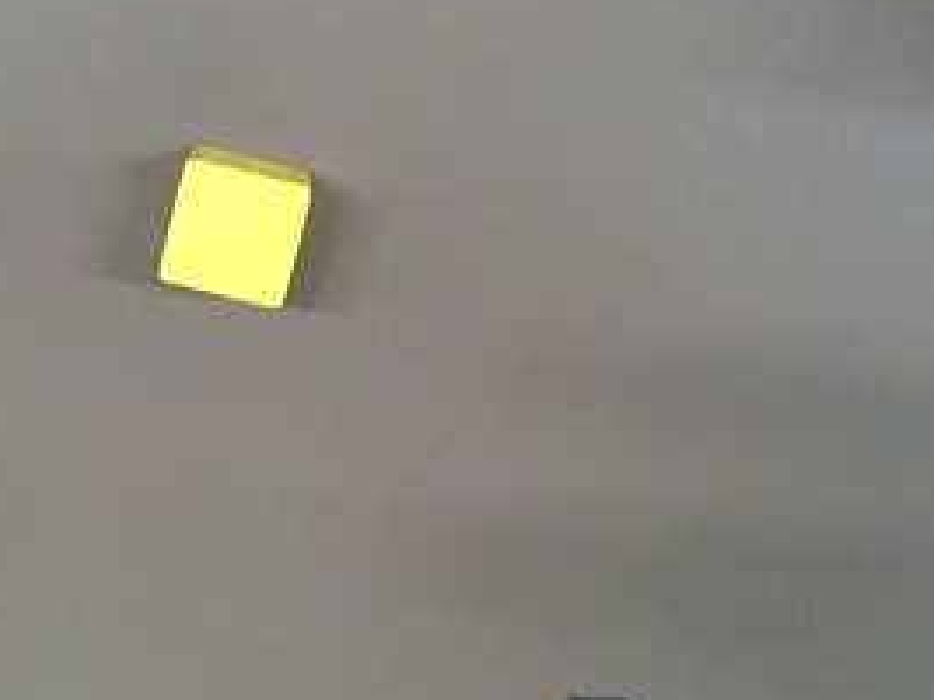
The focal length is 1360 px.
Tell me the width of the yellow block in the real world.
a: 25 mm
b: 100 mm
c: 202 mm
d: 50 mm
=> d
